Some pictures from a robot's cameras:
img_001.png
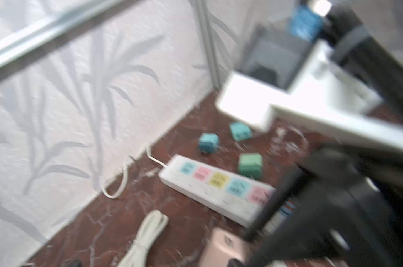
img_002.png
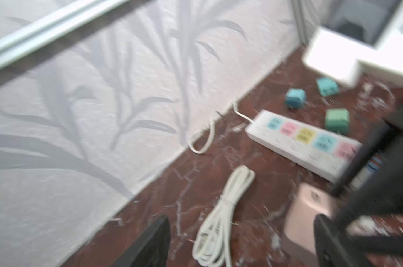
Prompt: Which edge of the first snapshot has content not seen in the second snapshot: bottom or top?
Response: Top.

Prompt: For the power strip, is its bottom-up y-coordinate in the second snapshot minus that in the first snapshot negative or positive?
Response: Positive.

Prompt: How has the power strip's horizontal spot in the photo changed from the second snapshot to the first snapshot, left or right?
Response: Left.

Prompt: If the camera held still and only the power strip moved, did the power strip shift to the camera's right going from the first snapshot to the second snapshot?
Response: Yes.

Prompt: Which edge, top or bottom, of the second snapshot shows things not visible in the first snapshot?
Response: Bottom.

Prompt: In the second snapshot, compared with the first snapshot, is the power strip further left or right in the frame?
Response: Right.

